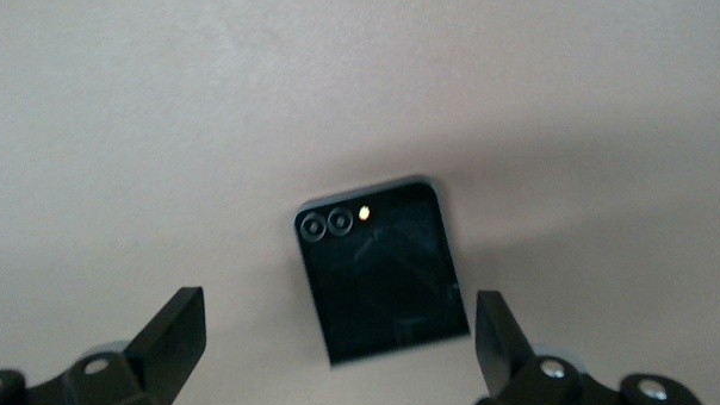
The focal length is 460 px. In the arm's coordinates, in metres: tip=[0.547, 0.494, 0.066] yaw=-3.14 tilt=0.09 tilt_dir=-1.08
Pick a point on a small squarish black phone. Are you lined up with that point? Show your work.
Small squarish black phone: at (382, 269)
Going straight down, the gripper lands at: (358, 246)
Error right in the picture ≈ 0.011 m
Error up in the picture ≈ -0.012 m
Picture right, in the arm's axes = (cos(yaw), sin(yaw)) = (cos(-3.14), sin(-3.14)) = (-1.000, -0.002)
Picture up, in the arm's axes = (-sin(yaw), cos(yaw)) = (0.002, -1.000)
Move = error right × picture right + error up × picture up = 0.011 × (-1.000, -0.002) + (-0.012) × (0.002, -1.000) = (-0.011, 0.012) m
New position = tip + move = (0.547, 0.494) + (-0.011, 0.012) = (0.536, 0.506) m
Distance to move = √((-0.011)² + 0.012²) = 0.016 m
Lined up (within 0.02 m)? 0.016 < 0.02, so yes
